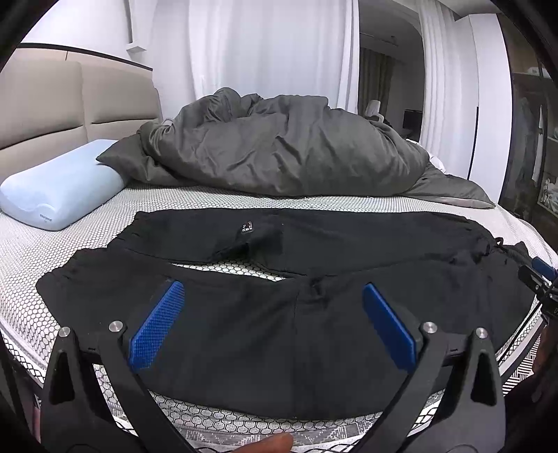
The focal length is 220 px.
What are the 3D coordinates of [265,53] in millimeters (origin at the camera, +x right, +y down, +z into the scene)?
(-92, -1711, 1680)

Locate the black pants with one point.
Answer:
(264, 324)

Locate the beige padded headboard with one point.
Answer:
[70,100]

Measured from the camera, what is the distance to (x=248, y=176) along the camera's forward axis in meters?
0.661

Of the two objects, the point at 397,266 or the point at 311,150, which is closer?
the point at 397,266

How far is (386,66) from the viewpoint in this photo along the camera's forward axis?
300.1 centimetres

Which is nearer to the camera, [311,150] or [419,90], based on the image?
[311,150]

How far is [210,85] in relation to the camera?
6.017 ft

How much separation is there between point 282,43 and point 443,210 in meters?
2.118

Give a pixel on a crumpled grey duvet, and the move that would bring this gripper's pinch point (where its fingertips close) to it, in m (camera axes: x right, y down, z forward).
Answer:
(279,153), offset (0.015, -0.257, 0.530)

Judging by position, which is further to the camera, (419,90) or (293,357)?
(419,90)

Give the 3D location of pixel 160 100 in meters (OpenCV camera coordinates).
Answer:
(-1.267, -1.369, 1.893)

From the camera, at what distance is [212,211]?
1.579 feet

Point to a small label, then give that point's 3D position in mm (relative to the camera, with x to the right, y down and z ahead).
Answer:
(246, 228), at (-51, 10, 401)

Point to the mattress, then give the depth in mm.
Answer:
(216, 200), 617 mm

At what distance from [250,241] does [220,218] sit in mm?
123

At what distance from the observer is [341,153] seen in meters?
0.637

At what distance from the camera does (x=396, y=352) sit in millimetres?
71

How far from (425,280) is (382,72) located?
4.554m

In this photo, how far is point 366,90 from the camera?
3.276 meters

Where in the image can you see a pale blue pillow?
[59,184]

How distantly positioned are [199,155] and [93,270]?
1.708ft

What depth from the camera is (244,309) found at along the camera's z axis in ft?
0.772
